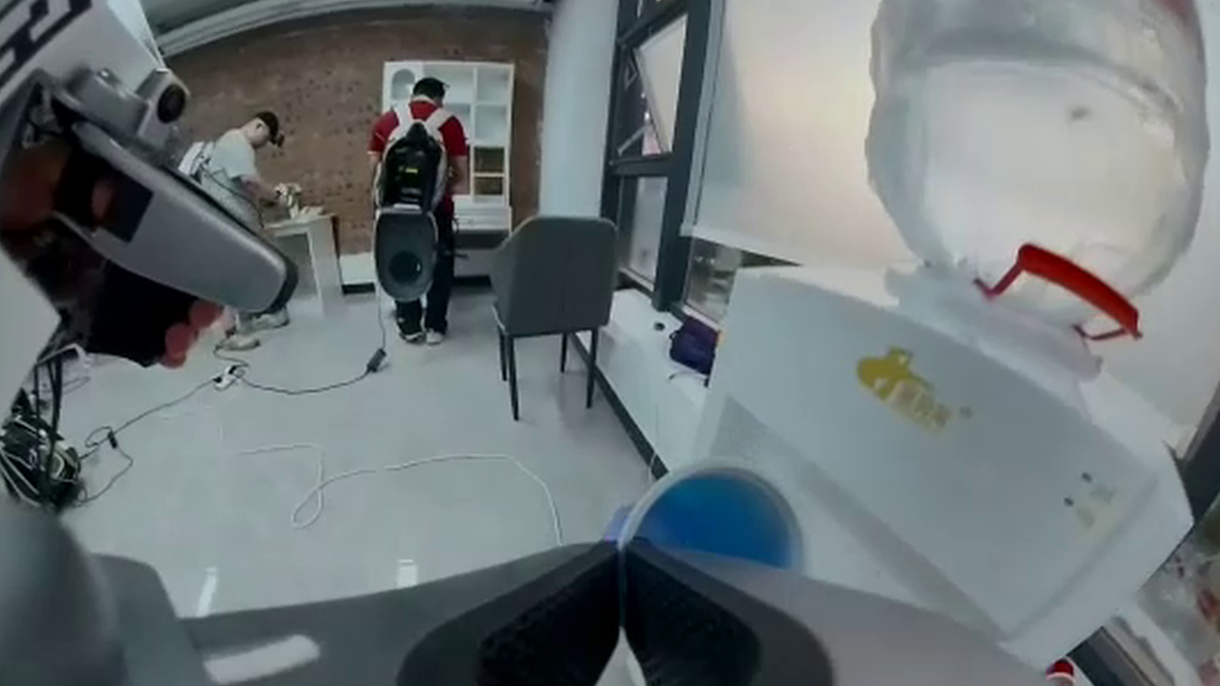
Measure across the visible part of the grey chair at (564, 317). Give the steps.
Real size ~ 38.7 cm
Edges: (496, 317), (608, 317)
Apparent size = 608 - 496 = 112 px
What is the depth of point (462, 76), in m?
2.01
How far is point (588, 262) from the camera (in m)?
1.05
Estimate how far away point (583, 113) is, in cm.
184.0
